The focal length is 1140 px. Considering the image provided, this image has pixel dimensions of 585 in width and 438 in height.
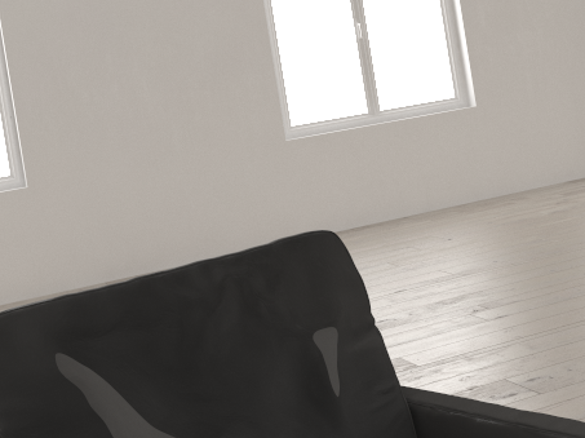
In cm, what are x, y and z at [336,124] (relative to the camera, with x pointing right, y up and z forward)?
(37, 80, 973)

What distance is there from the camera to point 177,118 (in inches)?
362

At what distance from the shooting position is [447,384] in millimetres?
4632

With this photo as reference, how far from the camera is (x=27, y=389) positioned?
2088 mm

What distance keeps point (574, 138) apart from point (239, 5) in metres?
3.34

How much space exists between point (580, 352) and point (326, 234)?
255cm

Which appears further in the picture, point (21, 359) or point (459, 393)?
point (459, 393)

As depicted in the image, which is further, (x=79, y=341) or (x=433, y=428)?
(x=433, y=428)

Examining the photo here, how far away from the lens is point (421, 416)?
2.42m

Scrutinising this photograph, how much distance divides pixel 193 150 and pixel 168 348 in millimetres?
7096

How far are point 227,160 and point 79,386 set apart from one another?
7.28 metres

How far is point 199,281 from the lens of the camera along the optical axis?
7.57 ft

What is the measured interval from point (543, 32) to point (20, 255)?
16.0 feet

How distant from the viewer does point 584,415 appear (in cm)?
395

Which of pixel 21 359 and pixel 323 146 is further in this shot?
pixel 323 146

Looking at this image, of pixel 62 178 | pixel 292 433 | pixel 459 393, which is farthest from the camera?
pixel 62 178

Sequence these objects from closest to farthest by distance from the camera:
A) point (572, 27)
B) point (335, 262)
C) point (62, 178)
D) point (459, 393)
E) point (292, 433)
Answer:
point (292, 433) < point (335, 262) < point (459, 393) < point (62, 178) < point (572, 27)

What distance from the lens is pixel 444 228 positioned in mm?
8781

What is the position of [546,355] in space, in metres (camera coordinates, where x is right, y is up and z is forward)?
(1.06, -0.57, 4.76)

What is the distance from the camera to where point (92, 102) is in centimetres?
900

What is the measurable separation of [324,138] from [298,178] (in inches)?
15.7

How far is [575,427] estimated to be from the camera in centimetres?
209

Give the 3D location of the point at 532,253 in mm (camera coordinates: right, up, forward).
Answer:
(1492, -221, 7068)
